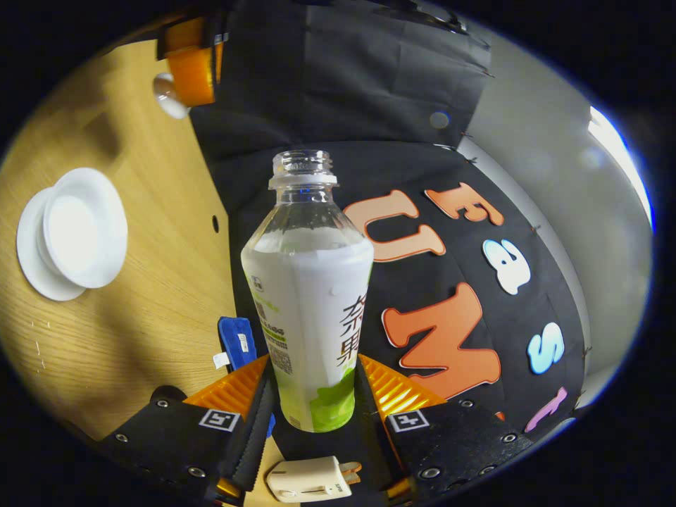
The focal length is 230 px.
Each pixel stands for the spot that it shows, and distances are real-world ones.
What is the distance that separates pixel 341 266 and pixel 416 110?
1.273 meters

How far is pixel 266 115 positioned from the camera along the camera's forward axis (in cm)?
70.5

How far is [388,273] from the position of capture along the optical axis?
2.035 feet

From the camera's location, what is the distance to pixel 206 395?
0.080 meters

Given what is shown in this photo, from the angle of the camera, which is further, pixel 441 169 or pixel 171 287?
pixel 441 169

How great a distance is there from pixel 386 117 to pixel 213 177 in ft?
2.740

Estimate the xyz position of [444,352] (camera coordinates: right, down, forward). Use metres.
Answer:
(0.286, 0.286, 0.496)

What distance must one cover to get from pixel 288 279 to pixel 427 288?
1.951 ft

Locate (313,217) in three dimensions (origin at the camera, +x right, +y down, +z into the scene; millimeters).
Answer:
(-10, -17, 93)

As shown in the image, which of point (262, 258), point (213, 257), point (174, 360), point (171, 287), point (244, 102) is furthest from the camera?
point (244, 102)

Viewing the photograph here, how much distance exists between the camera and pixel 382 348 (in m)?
0.510

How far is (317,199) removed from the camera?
9.8 cm

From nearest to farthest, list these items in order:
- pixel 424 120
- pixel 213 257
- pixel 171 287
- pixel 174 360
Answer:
pixel 174 360 < pixel 171 287 < pixel 213 257 < pixel 424 120

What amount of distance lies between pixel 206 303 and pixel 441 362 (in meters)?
0.576

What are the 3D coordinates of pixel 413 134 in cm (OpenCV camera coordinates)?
(43.1, -73.2, 103.6)

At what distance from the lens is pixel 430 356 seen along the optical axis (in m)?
0.491

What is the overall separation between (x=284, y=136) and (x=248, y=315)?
74.9cm

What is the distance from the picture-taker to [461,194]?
90.1 centimetres

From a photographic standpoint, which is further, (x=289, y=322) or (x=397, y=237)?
(x=397, y=237)

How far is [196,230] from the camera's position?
42.2 centimetres

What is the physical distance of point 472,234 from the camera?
2.485 feet

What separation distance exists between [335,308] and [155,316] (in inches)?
9.58

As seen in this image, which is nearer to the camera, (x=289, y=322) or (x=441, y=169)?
(x=289, y=322)
